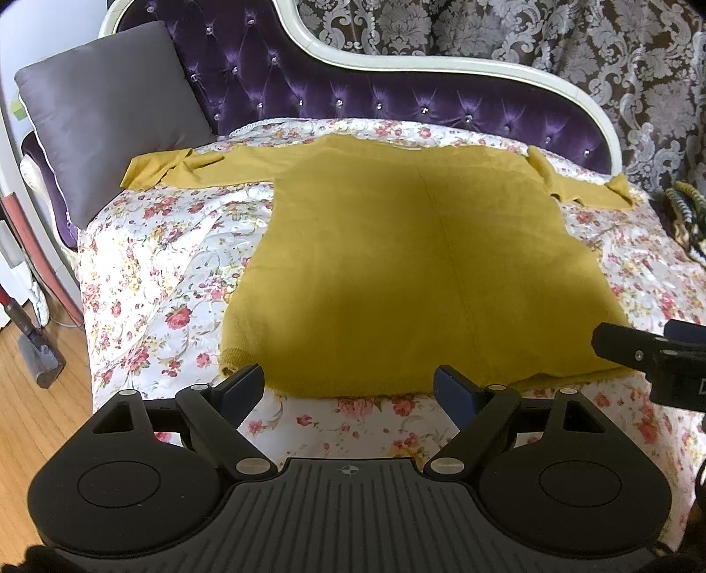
Work out how far the grey cushion near (x=106, y=115) is from the mustard-yellow sweater near (x=424, y=265). Use mm. Roughly is fine. Reply in plain English. ~575 millimeters
Work out how far the point at (x=580, y=238) is from the purple tufted backrest near (x=353, y=83). Use mm. Roughly is fine. Reply in plain English. ~560 millimeters
Work out how far the point at (x=174, y=184) is from the point at (x=485, y=85). Use mm. Roughly is fine. Reply in plain English. ~625 millimeters
Work out how far the point at (x=495, y=231) is from the point at (x=542, y=223). Use mm. Roughly is fine. Reply in plain English. ~80 millimeters
Work out how far the point at (x=609, y=409) is from the point at (x=428, y=476). Use mm. Roughly is fine. Reply in plain English. ~236 millimeters
the camera and the grey cushion near (x=106, y=115) more than 200 millimeters apart? Yes
is the mustard-yellow sweater near (x=424, y=265) further away than 200 millimeters from cam Yes
